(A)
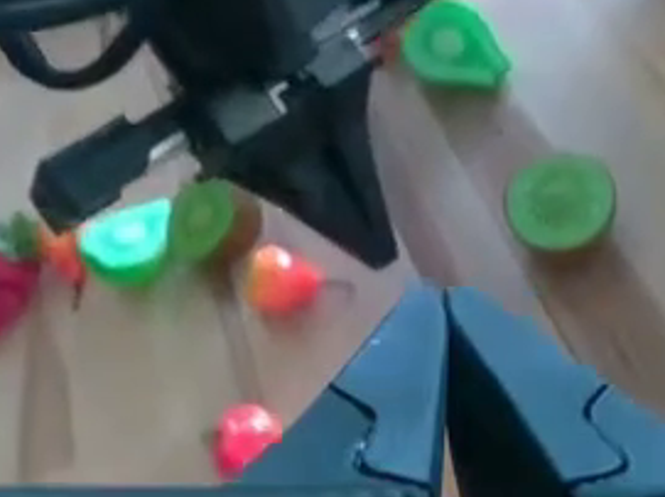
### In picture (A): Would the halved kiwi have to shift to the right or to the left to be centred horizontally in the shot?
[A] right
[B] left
B

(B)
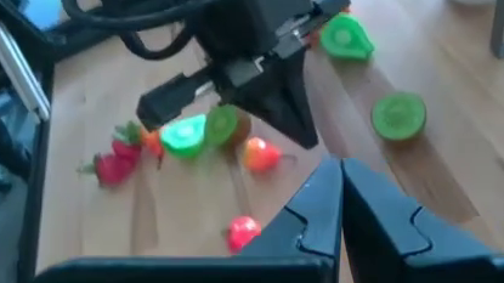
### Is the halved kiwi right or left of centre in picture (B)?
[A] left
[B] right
B

